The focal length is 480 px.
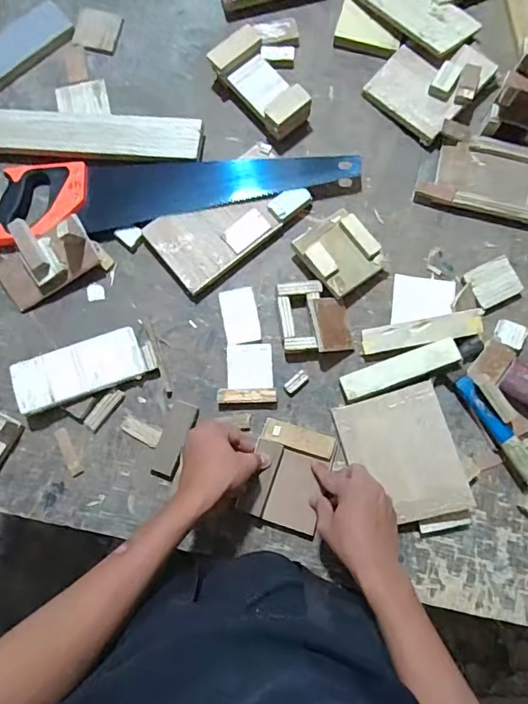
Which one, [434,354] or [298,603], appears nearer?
[298,603]

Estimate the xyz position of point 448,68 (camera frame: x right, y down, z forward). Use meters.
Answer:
(0.264, -0.406, 0.691)

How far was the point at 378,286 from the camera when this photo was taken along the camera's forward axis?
680mm

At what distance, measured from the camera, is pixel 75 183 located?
2.258 ft

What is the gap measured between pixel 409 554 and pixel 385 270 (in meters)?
0.38

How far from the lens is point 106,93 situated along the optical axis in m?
0.73

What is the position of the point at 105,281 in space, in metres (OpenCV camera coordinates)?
(-0.227, -0.101, 0.692)

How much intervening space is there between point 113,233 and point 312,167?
11.94 inches

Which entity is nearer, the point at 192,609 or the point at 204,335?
the point at 192,609

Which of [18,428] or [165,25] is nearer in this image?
[18,428]

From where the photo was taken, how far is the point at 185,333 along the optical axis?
2.201 ft

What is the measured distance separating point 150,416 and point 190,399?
0.06m

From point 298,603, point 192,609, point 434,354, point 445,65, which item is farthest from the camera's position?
point 445,65

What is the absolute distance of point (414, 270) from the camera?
686 mm

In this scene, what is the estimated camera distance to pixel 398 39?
0.73 m

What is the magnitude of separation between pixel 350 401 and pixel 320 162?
1.148ft

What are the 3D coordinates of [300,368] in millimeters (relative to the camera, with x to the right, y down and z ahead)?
(50, 23, 664)

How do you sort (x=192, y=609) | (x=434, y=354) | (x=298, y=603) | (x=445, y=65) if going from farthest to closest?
(x=445, y=65)
(x=434, y=354)
(x=298, y=603)
(x=192, y=609)

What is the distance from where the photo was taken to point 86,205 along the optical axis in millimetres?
683

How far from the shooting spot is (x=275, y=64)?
28.90 inches

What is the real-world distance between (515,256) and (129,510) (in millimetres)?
641

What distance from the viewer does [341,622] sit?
432mm

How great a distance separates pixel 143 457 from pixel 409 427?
0.35 m
